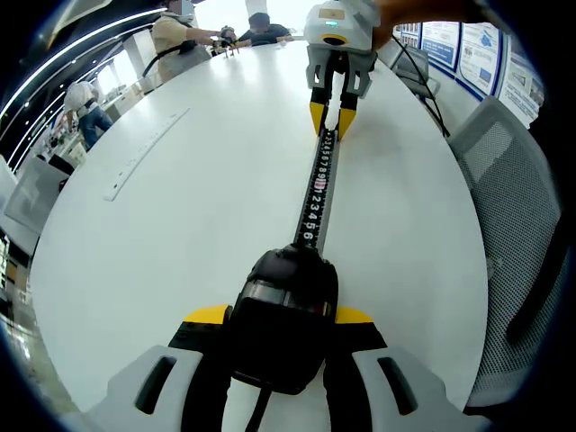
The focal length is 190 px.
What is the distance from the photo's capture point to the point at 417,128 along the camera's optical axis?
0.878ft

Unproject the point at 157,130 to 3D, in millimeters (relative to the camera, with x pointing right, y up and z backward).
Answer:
(-310, 216, -357)

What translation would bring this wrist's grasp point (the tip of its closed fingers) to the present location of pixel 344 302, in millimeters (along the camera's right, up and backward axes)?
(48, -13, -28)

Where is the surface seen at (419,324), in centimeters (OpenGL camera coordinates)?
(12.5, -9.7, -12.0)

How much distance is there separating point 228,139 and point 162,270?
0.714ft

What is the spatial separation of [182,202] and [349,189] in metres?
0.204

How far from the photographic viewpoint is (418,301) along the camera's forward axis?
13.2 cm

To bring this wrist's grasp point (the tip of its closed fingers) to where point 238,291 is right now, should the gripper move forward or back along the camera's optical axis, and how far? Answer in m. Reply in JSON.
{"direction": "forward", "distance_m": 0.042}

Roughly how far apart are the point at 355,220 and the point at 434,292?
11.4cm

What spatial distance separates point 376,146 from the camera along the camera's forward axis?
0.240 metres

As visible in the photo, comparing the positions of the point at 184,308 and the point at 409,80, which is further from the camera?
the point at 409,80

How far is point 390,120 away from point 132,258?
46.7cm

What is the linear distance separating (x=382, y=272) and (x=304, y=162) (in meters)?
0.157

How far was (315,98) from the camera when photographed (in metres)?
0.218

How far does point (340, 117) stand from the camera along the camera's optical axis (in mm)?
219

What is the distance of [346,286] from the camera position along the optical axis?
0.151 meters

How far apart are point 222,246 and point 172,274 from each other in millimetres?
65

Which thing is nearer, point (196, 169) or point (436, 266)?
point (436, 266)

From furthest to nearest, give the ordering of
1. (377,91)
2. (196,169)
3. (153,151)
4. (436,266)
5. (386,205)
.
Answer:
(377,91)
(153,151)
(196,169)
(386,205)
(436,266)

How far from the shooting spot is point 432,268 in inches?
5.67

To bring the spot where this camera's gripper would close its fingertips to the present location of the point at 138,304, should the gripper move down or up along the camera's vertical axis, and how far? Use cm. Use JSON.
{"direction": "down", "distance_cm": 3.8}

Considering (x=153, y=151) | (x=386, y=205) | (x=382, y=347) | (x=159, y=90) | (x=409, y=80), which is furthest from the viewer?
(x=409, y=80)

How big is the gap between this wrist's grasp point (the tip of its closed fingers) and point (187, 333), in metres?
0.066

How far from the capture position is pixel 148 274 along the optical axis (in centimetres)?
17.0

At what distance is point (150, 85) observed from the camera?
110.85 inches

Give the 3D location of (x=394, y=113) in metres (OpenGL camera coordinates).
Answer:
(0.227, 0.213, -0.295)
